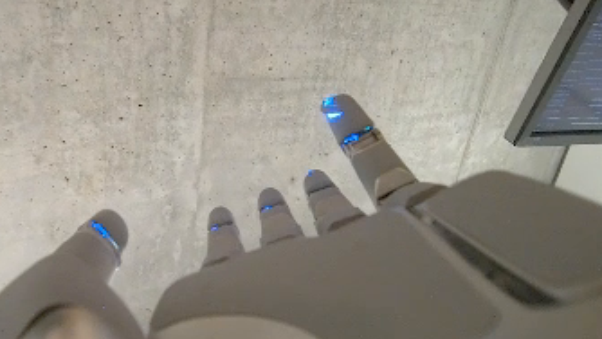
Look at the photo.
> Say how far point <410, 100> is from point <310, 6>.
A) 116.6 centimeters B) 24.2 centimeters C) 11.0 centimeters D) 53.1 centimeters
D
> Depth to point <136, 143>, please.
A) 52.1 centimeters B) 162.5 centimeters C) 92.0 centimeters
C
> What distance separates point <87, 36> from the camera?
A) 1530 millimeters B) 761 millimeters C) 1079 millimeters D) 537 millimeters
B
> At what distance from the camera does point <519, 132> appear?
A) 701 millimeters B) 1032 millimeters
A
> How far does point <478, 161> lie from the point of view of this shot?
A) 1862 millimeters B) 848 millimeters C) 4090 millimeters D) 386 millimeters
A
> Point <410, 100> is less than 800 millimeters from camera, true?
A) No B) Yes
A
